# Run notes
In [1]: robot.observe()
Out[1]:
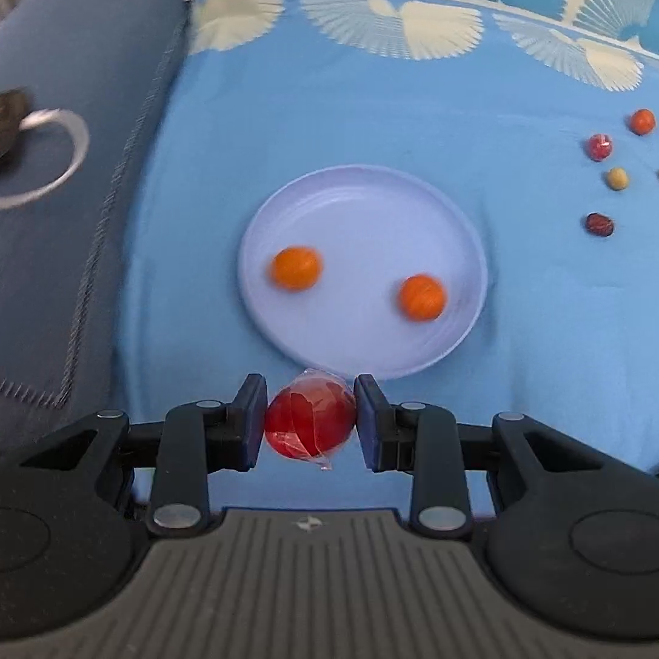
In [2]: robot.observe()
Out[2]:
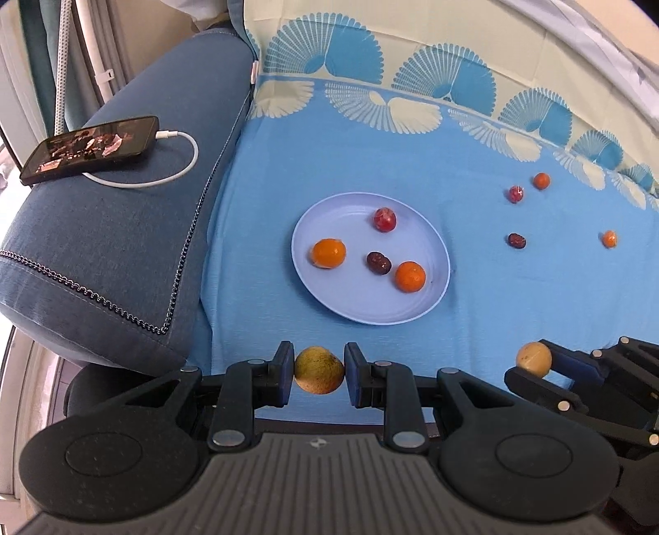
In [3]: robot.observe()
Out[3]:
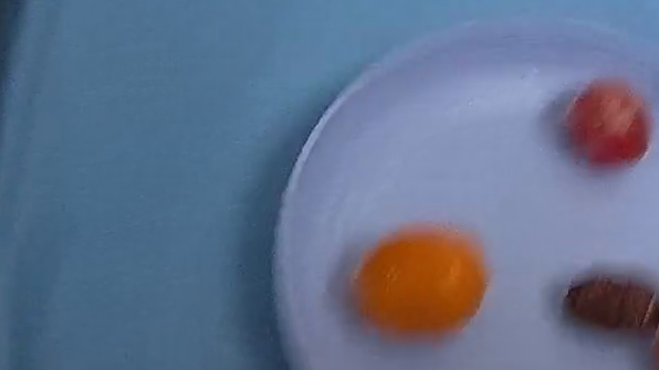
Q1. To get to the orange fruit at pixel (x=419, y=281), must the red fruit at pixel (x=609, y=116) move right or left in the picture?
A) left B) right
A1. A)

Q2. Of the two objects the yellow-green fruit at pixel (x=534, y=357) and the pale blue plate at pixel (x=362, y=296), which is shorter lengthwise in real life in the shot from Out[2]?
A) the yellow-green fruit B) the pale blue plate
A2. A)

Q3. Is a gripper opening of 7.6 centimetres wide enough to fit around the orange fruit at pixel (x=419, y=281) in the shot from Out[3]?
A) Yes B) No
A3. A)

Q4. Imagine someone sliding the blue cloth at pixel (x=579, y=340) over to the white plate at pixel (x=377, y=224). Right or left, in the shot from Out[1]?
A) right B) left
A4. B)

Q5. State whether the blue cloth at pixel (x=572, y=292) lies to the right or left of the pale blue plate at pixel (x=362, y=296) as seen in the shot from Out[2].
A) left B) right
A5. B)

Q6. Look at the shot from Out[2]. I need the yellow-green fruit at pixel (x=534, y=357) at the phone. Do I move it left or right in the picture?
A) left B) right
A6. A)

